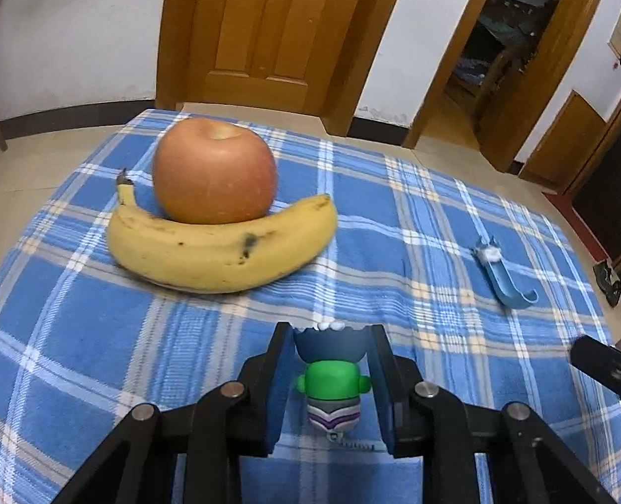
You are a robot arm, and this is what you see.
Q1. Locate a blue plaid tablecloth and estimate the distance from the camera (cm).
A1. (x=437, y=234), 23.3 centimetres

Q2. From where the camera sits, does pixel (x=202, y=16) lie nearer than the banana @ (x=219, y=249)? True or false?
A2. false

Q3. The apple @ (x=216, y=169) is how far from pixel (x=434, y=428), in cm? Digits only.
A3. 14.1

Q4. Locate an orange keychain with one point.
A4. not in this picture

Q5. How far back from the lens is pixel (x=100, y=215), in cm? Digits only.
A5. 17.2

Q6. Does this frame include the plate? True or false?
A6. false

